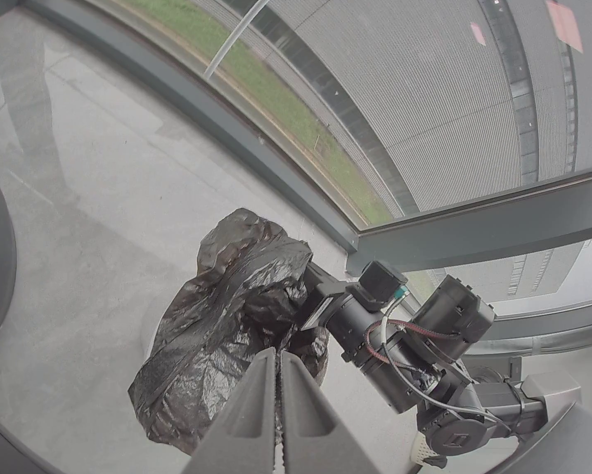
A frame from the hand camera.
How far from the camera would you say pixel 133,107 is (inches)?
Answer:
That's 13.4 inches.
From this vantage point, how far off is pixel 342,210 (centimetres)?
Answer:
That's 74.6 centimetres.
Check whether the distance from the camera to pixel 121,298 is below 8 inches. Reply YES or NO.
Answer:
NO
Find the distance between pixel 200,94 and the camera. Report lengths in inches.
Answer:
Somewhere near 16.7 inches.
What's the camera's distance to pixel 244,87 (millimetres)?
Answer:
Maybe 452 millimetres.
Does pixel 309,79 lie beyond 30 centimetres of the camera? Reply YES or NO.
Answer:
YES
